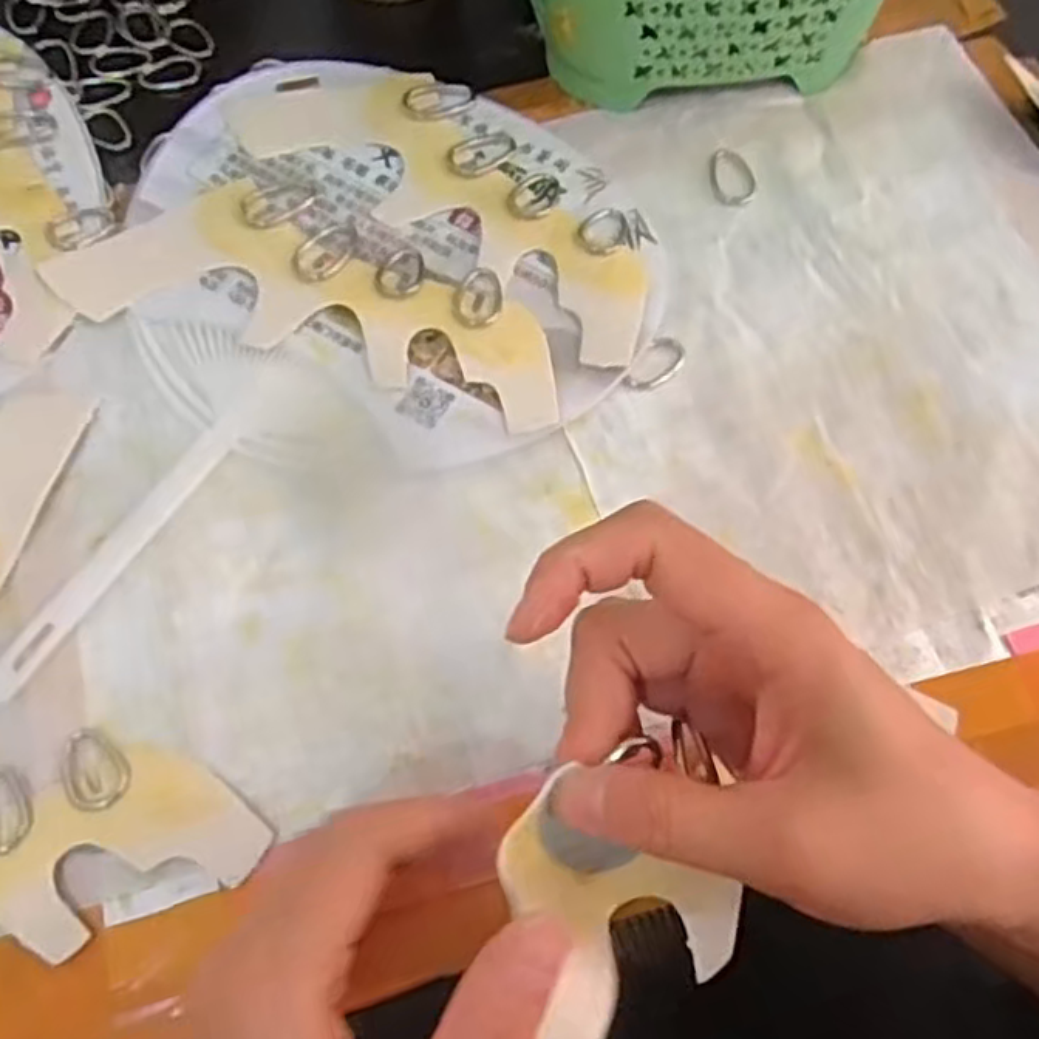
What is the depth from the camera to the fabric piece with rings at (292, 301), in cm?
38.7
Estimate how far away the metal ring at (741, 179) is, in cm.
42.1
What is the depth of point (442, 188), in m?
0.408
